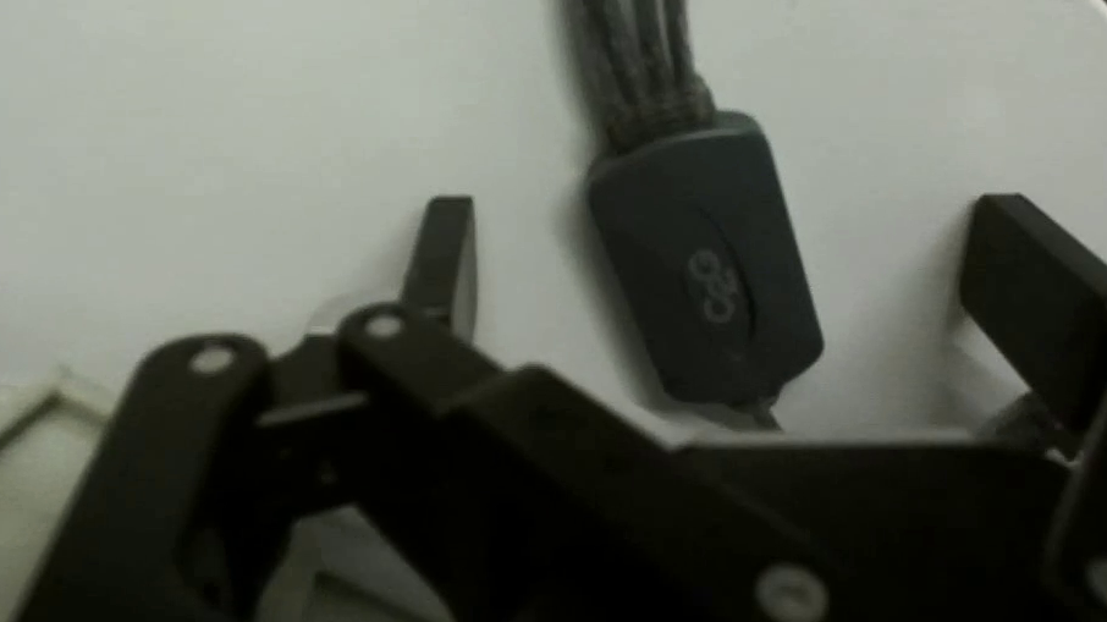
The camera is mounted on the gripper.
From this photo, how wide is the black plug seen at (687, 202), in cm? Just the number.
Answer: 2.7
